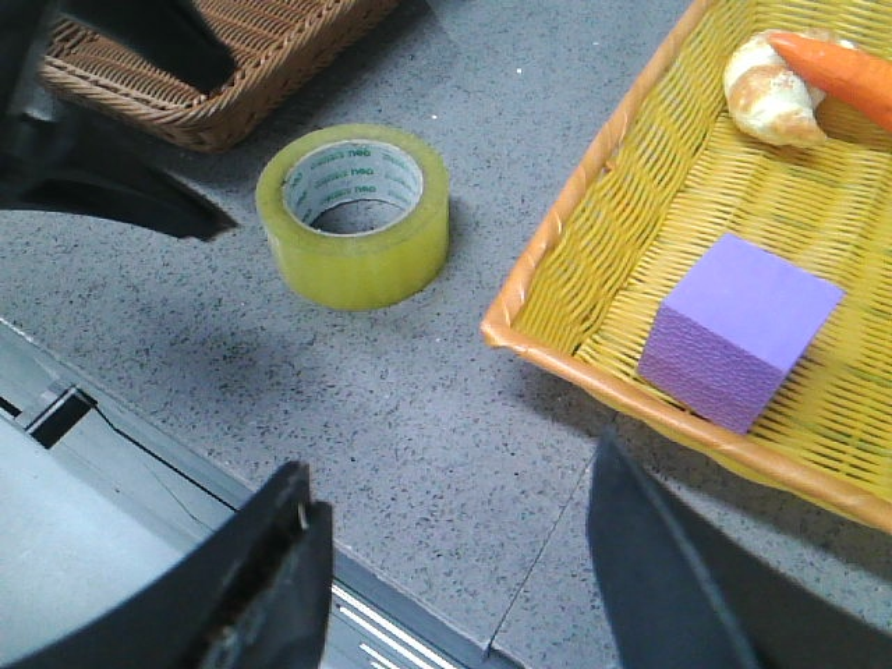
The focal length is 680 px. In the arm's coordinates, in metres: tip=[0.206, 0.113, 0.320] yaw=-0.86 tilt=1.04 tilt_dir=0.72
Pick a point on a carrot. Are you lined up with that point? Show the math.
Carrot: pixel (853, 75)
Where the gripper would land if lowered straight down: below the image
Offset right in the image: about 0.239 m
Offset up in the image: about 0.321 m
Image right, in the arm's axes = (cos(yaw), sin(yaw)) = (cos(-0.86), sin(-0.86)) = (0.652, -0.758)
Image up, in the arm's axes = (-sin(yaw), cos(yaw)) = (0.758, 0.652)
Move = offset right * image right + offset up * image up = 0.239 * (0.652, -0.758) + 0.321 * (0.758, 0.652) = (0.399, 0.028) m
Target = tip + move = (0.206, 0.113) + (0.399, 0.028) = (0.605, 0.141) m
Distance to move = sqrt(0.399^2 + 0.028^2) = 0.400 m
Lined up (within 0.02 m)? 0.400 >= 0.02, so no
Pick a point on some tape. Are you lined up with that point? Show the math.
Tape: pixel (339, 166)
Where the gripper would land if lowered straight down: below the image
Offset right in the image: about -0.072 m
Offset up in the image: about 0.296 m
Image right, in the arm's axes = (cos(yaw), sin(yaw)) = (cos(-0.86), sin(-0.86)) = (0.652, -0.758)
Image up, in the arm's axes = (-sin(yaw), cos(yaw)) = (0.758, 0.652)
Move = offset right * image right + offset up * image up = -0.072 * (0.652, -0.758) + 0.296 * (0.758, 0.652) = (0.177, 0.248) m
Target = tip + move = (0.206, 0.113) + (0.177, 0.248) = (0.383, 0.361) m
Distance to move = sqrt(0.177^2 + 0.248^2) = 0.305 m
Lined up (within 0.02 m)? 0.305 >= 0.02, so no
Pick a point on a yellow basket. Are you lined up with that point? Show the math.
Yellow basket: pixel (666, 177)
Where the gripper would land if lowered straight down: below the image
Offset right in the image: about 0.132 m
Offset up in the image: about 0.288 m
Image right, in the arm's axes = (cos(yaw), sin(yaw)) = (cos(-0.86), sin(-0.86)) = (0.652, -0.758)
Image up, in the arm's axes = (-sin(yaw), cos(yaw)) = (0.758, 0.652)
Move = offset right * image right + offset up * image up = 0.132 * (0.652, -0.758) + 0.288 * (0.758, 0.652) = (0.304, 0.088) m
Target = tip + move = (0.206, 0.113) + (0.304, 0.088) = (0.510, 0.201) m
Distance to move = sqrt(0.304^2 + 0.088^2) = 0.316 m
Lined up (within 0.02 m)? 0.316 >= 0.02, so no
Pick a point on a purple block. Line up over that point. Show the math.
Purple block: pixel (739, 321)
Where the gripper would land if lowered straight down: below the image
Offset right in the image: about 0.123 m
Offset up in the image: about 0.140 m
Image right, in the arm's axes = (cos(yaw), sin(yaw)) = (cos(-0.86), sin(-0.86)) = (0.652, -0.758)
Image up, in the arm's axes = (-sin(yaw), cos(yaw)) = (0.758, 0.652)
Move = offset right * image right + offset up * image up = 0.123 * (0.652, -0.758) + 0.140 * (0.758, 0.652) = (0.186, -0.002) m
Target = tip + move = (0.206, 0.113) + (0.186, -0.002) = (0.392, 0.111) m
Distance to move = sqrt(0.186^2 + (-0.002)^2) = 0.186 m
Already lined up (within 0.02 m)? 0.186 >= 0.02, so no
